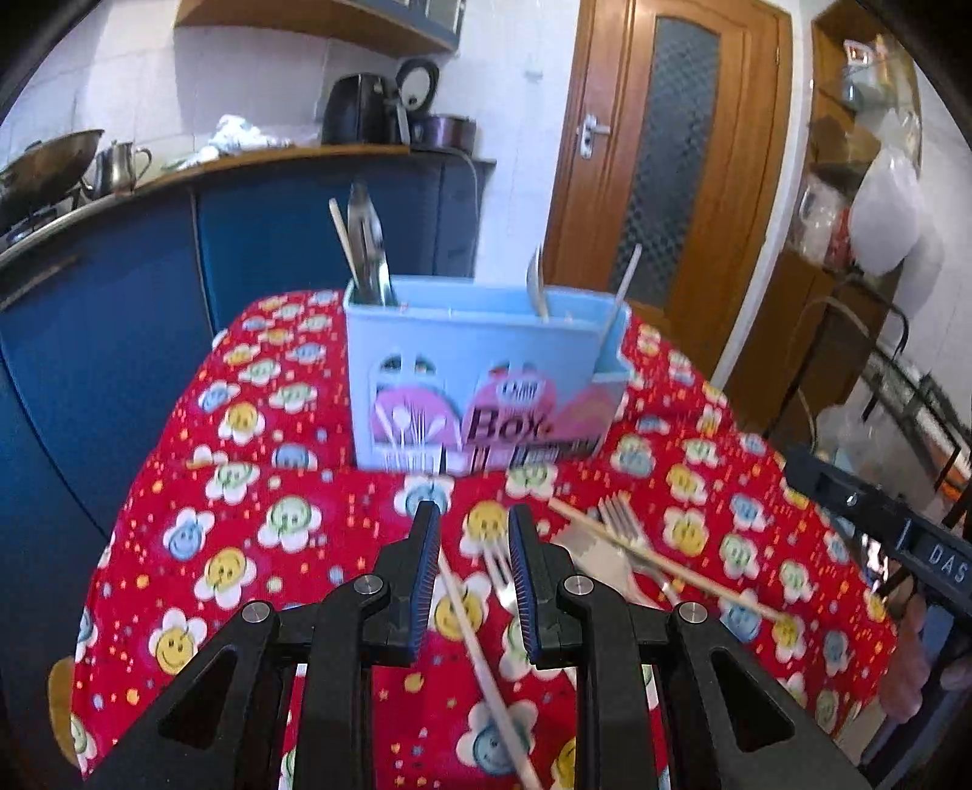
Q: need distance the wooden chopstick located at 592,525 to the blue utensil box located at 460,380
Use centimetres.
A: Looks like 12.0 cm.
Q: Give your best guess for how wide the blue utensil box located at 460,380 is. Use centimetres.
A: Close to 12.4 cm.
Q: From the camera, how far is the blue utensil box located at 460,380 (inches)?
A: Its depth is about 8.3 in.
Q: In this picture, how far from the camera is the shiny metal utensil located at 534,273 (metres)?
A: Depth: 0.228 m.
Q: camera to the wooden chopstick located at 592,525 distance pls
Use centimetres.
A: The camera is 21.9 cm from the wooden chopstick located at 592,525.
